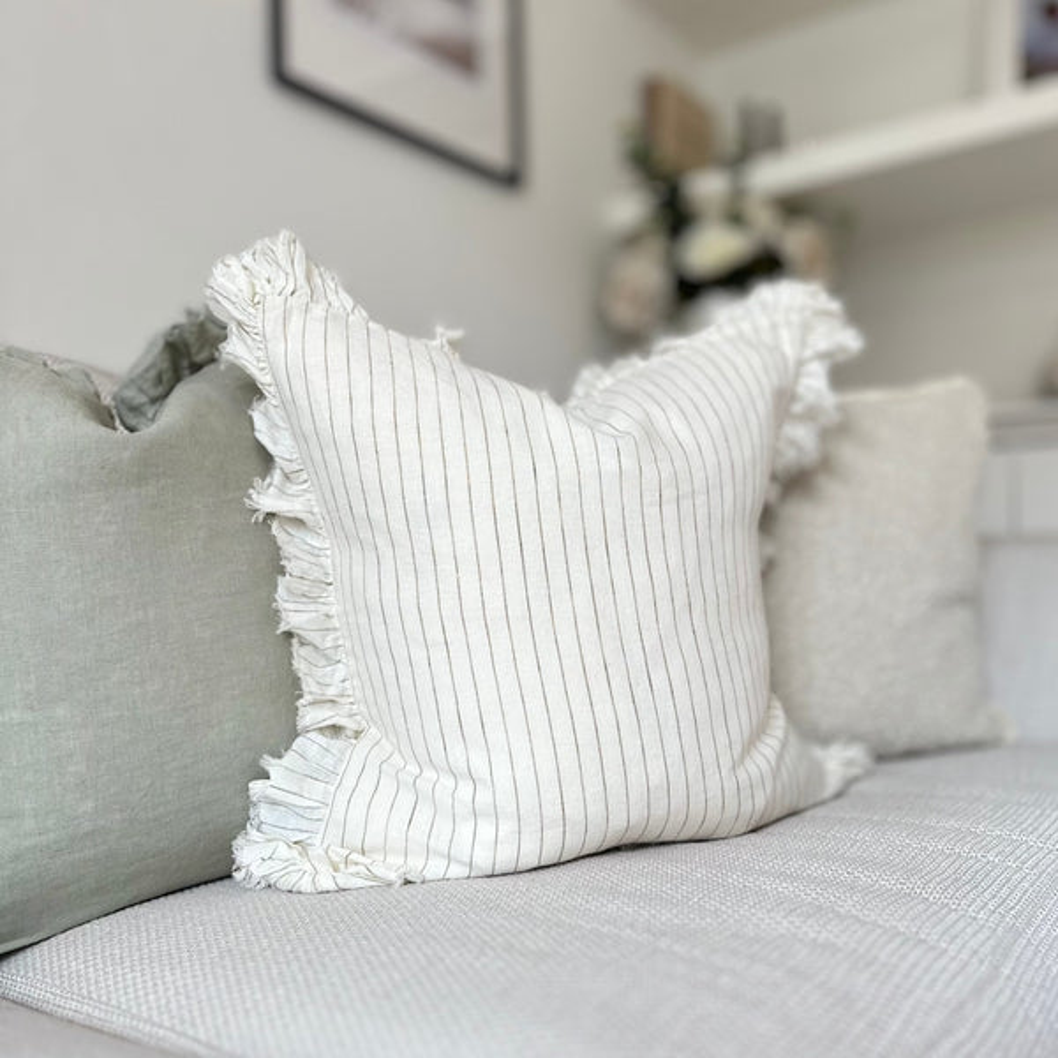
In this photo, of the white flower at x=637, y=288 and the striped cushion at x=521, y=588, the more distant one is the white flower.
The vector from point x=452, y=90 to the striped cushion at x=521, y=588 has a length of 1.29 meters.
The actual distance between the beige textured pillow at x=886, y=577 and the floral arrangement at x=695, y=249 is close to 1.02 meters.
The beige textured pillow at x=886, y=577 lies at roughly 1.87 meters from the camera.
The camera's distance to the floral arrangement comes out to 2.76 meters.
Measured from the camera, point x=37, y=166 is 1.94 meters away.
